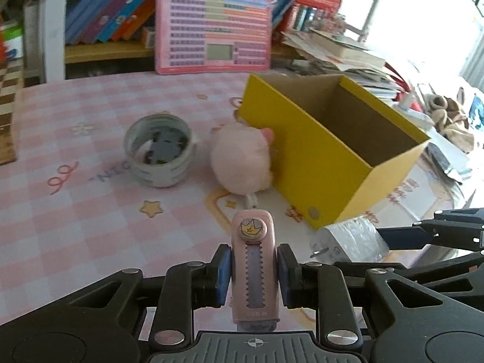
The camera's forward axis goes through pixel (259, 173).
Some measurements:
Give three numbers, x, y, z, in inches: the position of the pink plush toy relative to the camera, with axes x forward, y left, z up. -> (13.3, 0.7, 0.8)
